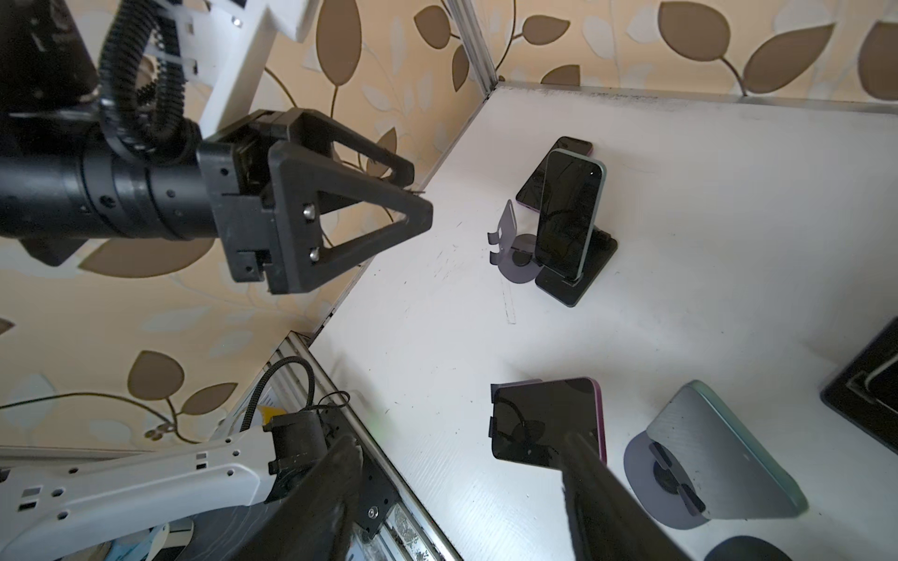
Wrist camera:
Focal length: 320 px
How far in the gripper's pointing direction does the black stand at (603, 240) lie beyond the fingertips?
a: 756 mm
b: 368 mm
Answer:
b
If you want to line up with the black stand at (603, 240), is it a left or a right move?
a: left
b: right
Answer:
b
Gripper needs to go left or right to reach the dark phone at (538, 410)?
a: left
b: right
Answer:
b
